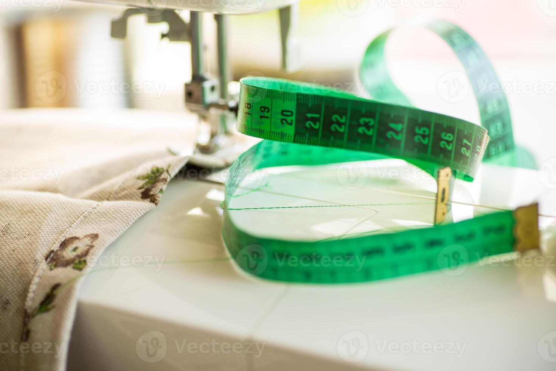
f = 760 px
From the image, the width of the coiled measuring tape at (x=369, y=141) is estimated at 10.6 cm.
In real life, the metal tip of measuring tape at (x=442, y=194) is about 1.9 cm long.
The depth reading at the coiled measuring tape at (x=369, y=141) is 26.3 cm.
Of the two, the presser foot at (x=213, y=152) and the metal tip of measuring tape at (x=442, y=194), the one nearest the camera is the metal tip of measuring tape.
